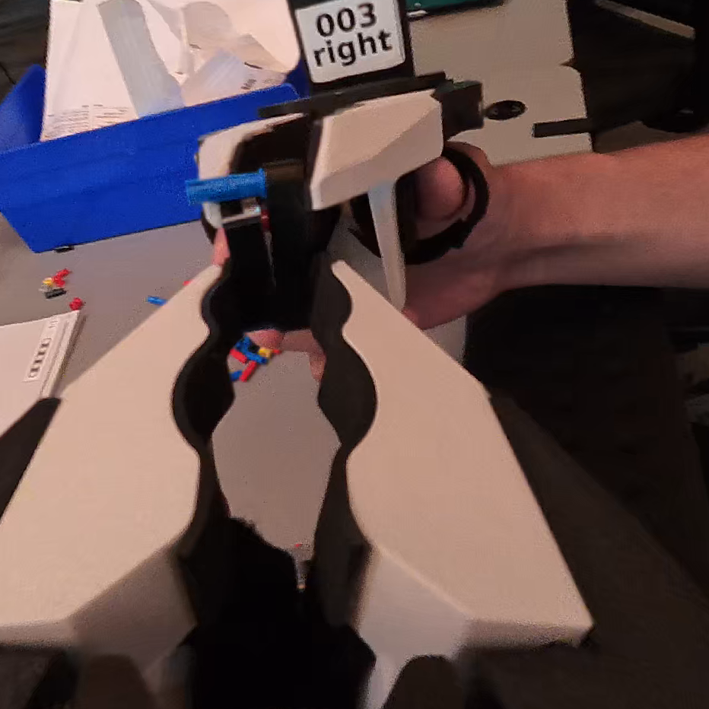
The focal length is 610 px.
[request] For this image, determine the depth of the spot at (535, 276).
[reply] about 32.0 centimetres
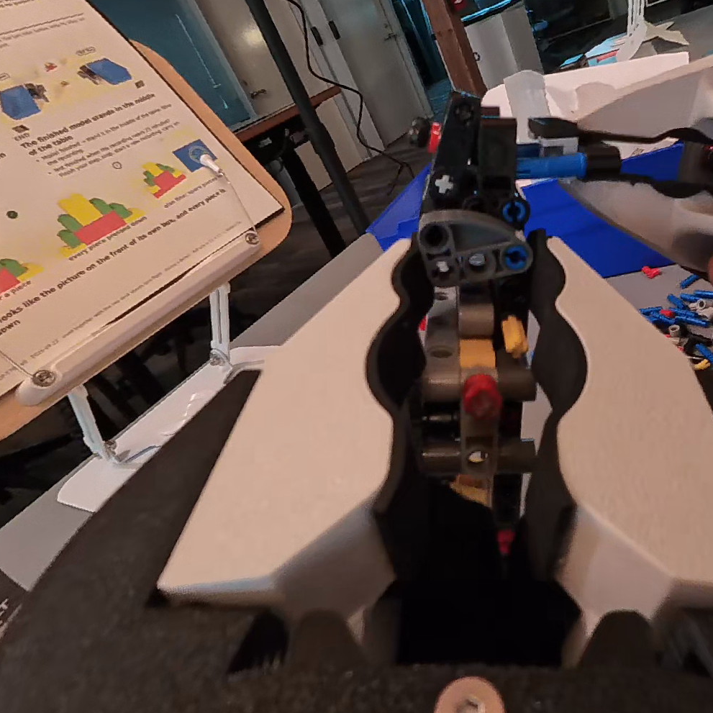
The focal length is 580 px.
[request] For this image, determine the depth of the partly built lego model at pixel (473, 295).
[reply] about 13.1 centimetres
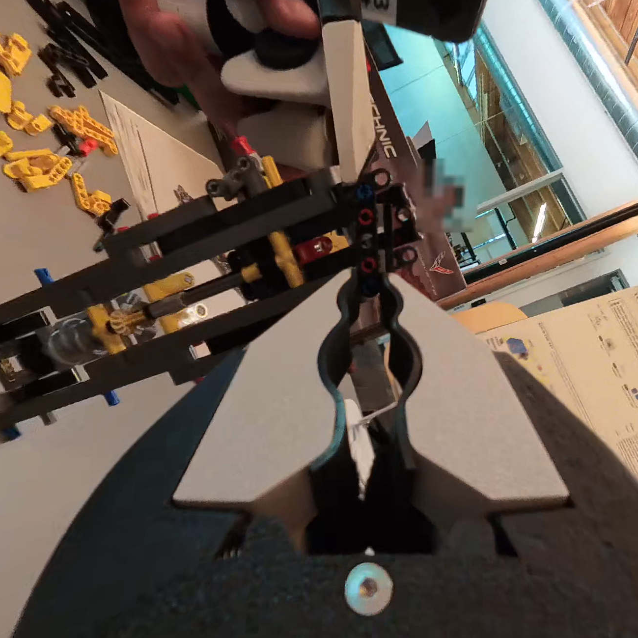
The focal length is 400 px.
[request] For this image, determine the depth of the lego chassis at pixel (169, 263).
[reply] about 16.9 centimetres
